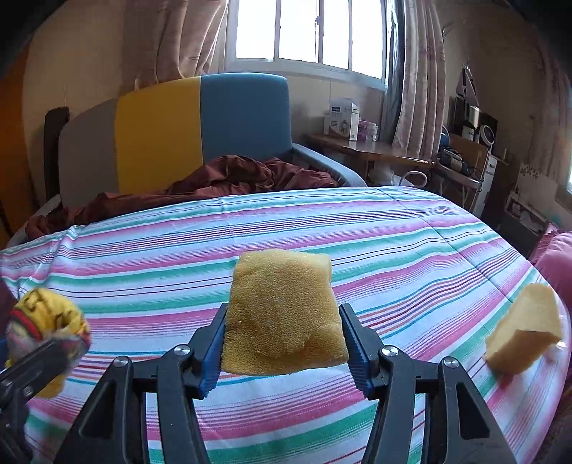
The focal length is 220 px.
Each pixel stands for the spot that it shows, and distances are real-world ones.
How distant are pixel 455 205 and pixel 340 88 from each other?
1066mm

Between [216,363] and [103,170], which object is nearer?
[216,363]

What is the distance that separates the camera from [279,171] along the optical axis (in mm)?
590

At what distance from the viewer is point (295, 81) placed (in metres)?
0.97

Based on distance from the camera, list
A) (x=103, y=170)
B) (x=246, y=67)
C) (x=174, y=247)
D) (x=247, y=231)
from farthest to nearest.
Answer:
(x=246, y=67) → (x=103, y=170) → (x=247, y=231) → (x=174, y=247)

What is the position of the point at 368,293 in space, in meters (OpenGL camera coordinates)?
(0.080, -0.042, -0.198)

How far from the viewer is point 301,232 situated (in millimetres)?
286

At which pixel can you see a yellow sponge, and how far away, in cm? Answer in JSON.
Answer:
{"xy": [282, 314], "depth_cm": 9.5}

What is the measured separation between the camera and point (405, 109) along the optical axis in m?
1.05

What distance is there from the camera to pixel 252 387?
123 mm

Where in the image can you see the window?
(307,32)

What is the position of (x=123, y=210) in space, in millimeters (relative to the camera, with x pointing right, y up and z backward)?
(-304, 74, -330)

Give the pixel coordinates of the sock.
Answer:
(47, 319)

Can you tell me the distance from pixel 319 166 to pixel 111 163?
82.5cm

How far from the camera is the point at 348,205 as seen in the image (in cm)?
36.6

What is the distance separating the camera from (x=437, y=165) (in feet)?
3.84

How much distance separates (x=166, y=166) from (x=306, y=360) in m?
0.88

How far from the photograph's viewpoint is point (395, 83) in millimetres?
1021

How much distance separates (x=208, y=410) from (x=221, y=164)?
0.52 metres

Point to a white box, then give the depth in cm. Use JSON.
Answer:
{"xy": [341, 118], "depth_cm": 97.3}

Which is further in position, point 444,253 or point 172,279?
point 444,253
